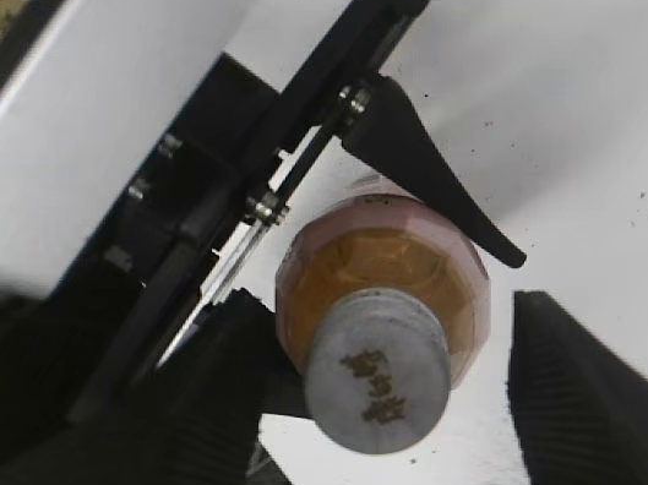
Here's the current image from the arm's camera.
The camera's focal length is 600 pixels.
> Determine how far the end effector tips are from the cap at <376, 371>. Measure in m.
0.008 m
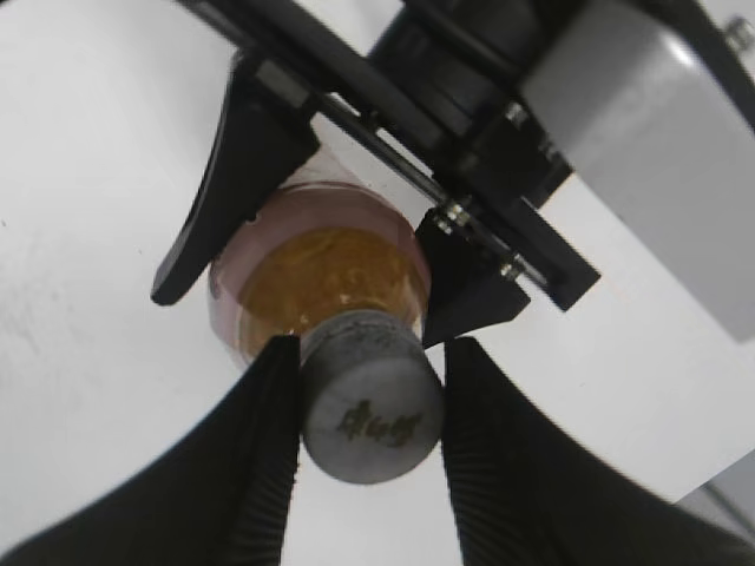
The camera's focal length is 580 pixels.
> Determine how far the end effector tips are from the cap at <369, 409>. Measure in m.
0.017 m
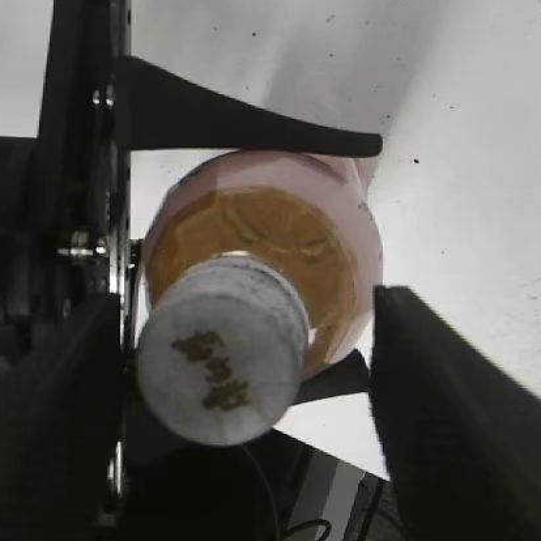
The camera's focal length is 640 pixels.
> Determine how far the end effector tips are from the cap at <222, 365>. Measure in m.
0.013 m
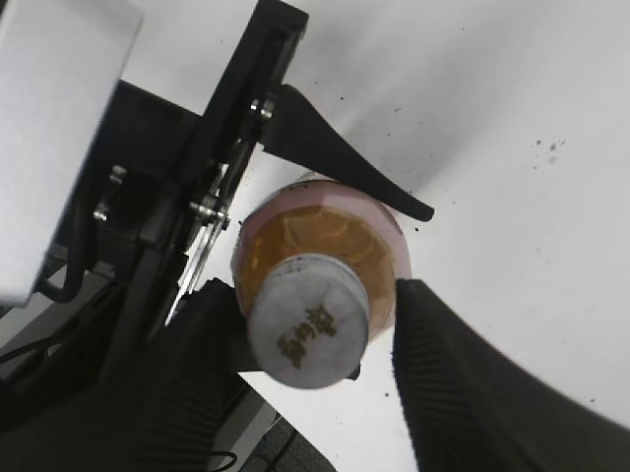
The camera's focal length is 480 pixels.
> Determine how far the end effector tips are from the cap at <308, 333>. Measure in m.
0.013 m
